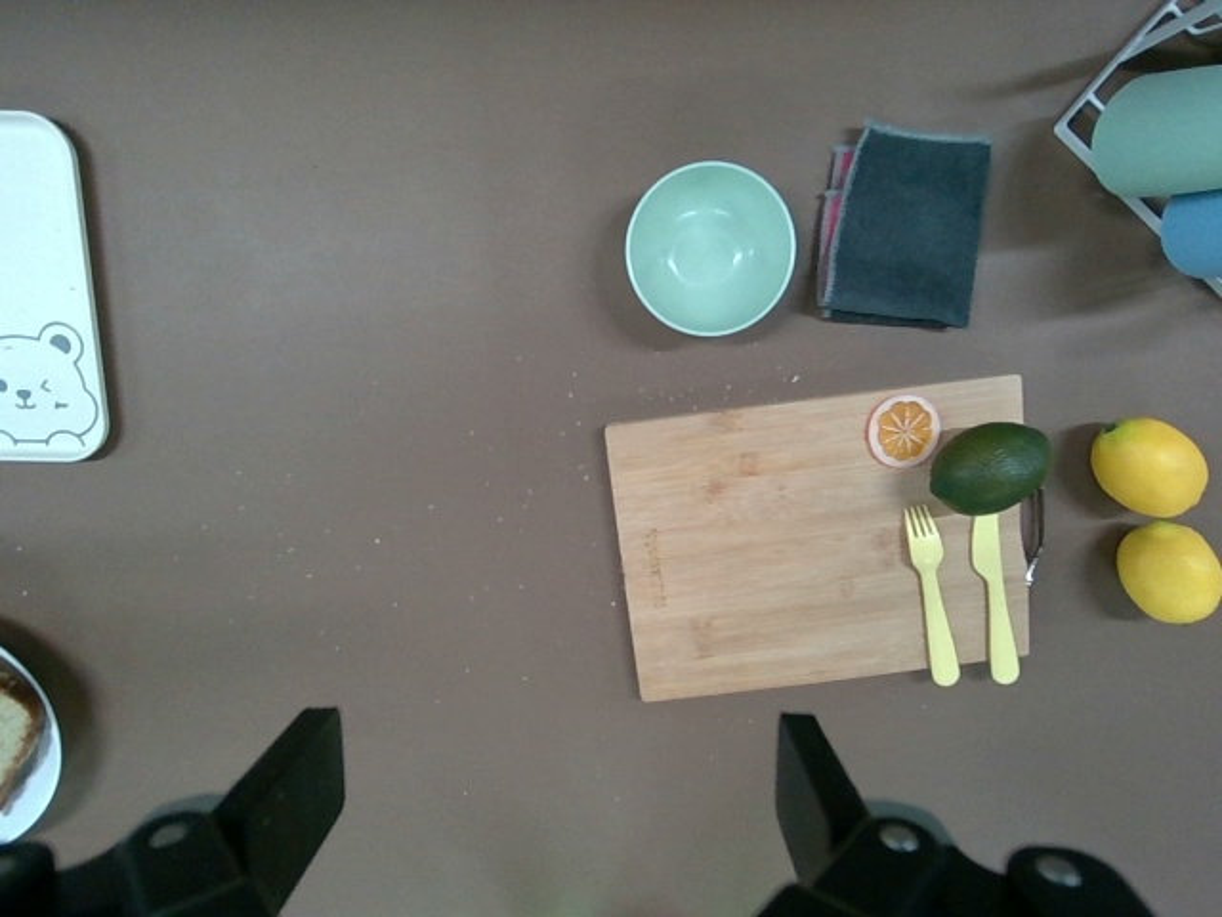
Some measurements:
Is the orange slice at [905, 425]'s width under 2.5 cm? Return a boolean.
False
